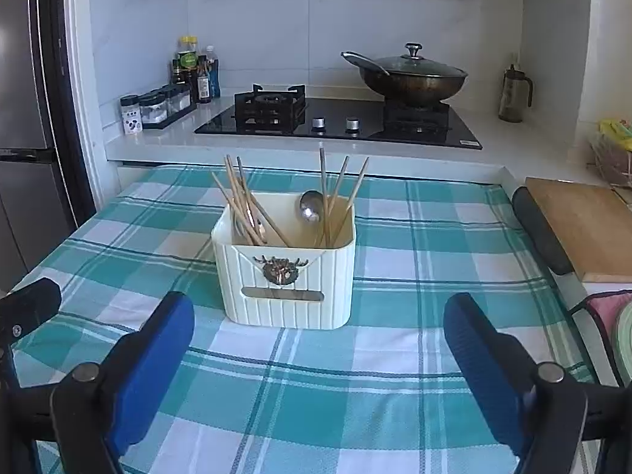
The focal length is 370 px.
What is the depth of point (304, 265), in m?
0.396
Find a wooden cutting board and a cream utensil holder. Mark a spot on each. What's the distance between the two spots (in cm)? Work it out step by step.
Wooden cutting board: pixel (608, 247), depth: about 43.6 cm
Cream utensil holder: pixel (274, 285), depth: about 41.1 cm
Gap across the image: about 49.1 cm
Depth gap = 43.6 - 41.1 = 2.5 cm
Distance = sqrt(gap across the image^2 + depth gap^2) = sqrt(49.1^2 + 2.5^2) = 49.2 cm
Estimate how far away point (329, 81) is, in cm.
132.8
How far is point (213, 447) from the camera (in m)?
0.290
